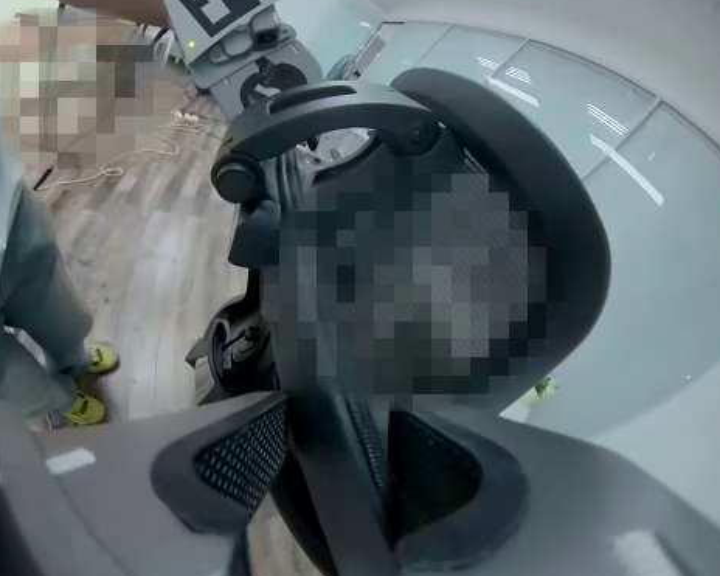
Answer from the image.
**Question:** Length of the straight line joining the spot at (202, 160) and the spot at (163, 202)? I need it in centimetres. Number only.
**Answer:** 65.4

**Question:** how far between the spot at (152, 194) and the spot at (154, 176)
I need it in centimetres. Number only.
**Answer:** 19.9

**Question:** How far away does the spot at (177, 343) sit from the point where this was shot? I need it in centimetres. Number only.
**Answer:** 79.8

